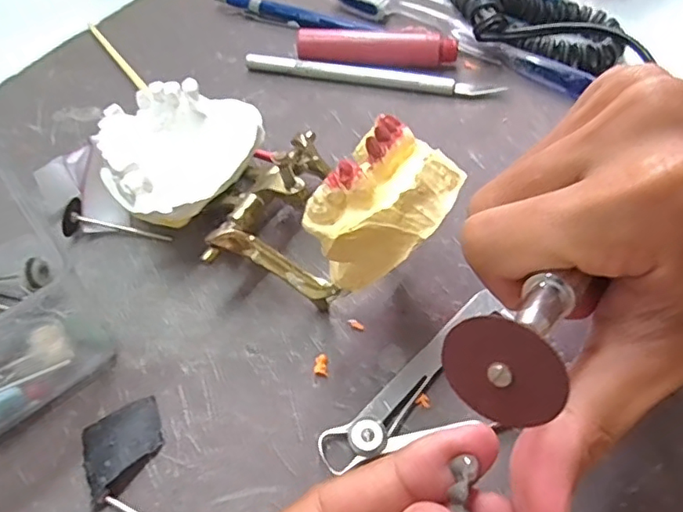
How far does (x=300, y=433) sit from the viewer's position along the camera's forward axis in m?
0.208

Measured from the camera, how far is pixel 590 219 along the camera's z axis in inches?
5.18

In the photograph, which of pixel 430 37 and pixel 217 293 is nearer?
pixel 217 293

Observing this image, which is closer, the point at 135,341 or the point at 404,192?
the point at 404,192

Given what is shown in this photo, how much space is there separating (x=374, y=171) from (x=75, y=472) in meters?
0.148

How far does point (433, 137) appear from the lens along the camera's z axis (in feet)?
0.953

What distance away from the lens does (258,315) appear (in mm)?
236

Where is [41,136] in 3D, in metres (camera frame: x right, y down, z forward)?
(-0.155, -0.062, 0.300)

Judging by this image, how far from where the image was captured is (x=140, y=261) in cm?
25.4

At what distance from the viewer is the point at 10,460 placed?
208mm

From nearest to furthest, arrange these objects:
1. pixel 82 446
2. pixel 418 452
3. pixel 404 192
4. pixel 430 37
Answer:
pixel 418 452 → pixel 404 192 → pixel 82 446 → pixel 430 37

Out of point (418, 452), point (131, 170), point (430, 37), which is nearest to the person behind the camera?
point (418, 452)

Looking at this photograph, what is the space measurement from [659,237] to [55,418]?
0.210 meters

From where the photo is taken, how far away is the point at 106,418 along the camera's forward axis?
0.214 meters

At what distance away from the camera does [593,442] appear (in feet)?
0.440

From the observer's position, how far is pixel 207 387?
22.0cm

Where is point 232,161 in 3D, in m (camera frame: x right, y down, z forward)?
(-0.046, -0.040, 0.244)

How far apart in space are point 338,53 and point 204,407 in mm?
201

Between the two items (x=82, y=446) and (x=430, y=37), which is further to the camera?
(x=430, y=37)

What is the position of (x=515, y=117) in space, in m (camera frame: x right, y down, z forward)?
(0.090, -0.071, 0.294)

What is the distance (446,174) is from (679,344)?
3.18 inches

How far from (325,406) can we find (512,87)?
0.200m
